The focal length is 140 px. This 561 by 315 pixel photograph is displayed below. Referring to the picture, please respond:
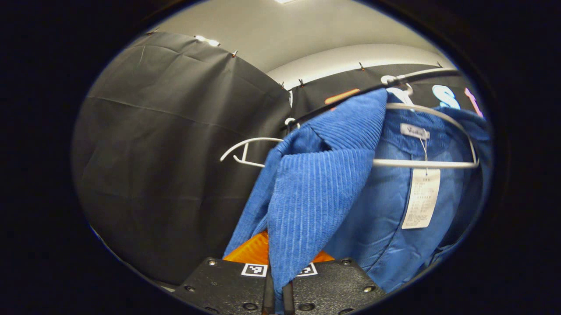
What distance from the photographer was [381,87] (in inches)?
6.72

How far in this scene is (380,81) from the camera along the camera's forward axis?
1.861 feet

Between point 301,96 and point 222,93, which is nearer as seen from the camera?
point 222,93

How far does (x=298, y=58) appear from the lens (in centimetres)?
195.6

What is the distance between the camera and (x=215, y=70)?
594 millimetres

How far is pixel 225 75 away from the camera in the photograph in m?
0.645

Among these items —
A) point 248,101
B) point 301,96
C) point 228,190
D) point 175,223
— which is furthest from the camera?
point 301,96

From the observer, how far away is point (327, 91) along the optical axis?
0.860m

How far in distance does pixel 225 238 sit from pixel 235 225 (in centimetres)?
9.7

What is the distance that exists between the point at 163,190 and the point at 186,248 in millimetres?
310

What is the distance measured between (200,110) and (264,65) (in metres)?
2.423

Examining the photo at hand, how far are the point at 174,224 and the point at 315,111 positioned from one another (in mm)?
679

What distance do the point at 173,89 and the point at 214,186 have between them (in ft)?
1.815

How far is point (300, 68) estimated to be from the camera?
1.928 meters

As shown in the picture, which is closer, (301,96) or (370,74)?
(370,74)

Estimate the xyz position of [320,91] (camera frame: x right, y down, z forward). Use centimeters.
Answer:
(30.9, -59.2, 90.8)

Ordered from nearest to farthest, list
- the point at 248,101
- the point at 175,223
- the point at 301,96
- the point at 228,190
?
the point at 175,223 < the point at 228,190 < the point at 248,101 < the point at 301,96

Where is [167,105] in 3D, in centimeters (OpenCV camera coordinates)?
(-47.7, -26.5, 40.4)

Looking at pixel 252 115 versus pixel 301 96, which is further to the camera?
pixel 301 96

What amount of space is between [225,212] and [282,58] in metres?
2.793

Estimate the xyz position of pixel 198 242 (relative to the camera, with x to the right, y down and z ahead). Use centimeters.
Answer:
(-36.3, 41.8, 44.0)

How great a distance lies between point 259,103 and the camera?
84.6 centimetres

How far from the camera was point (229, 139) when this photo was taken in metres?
0.657
